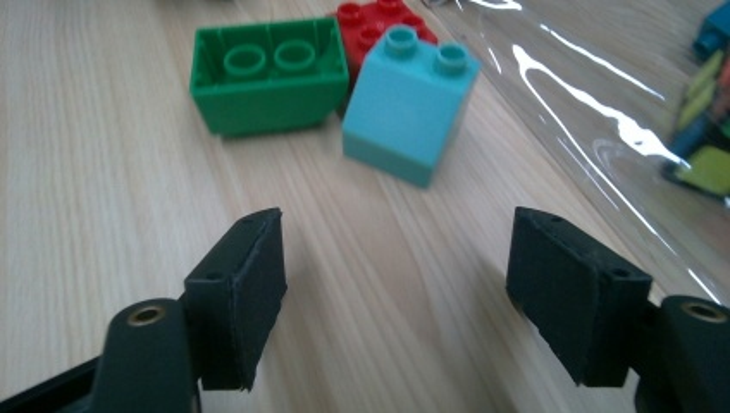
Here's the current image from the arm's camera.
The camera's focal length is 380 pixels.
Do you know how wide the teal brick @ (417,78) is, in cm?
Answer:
3.2 cm
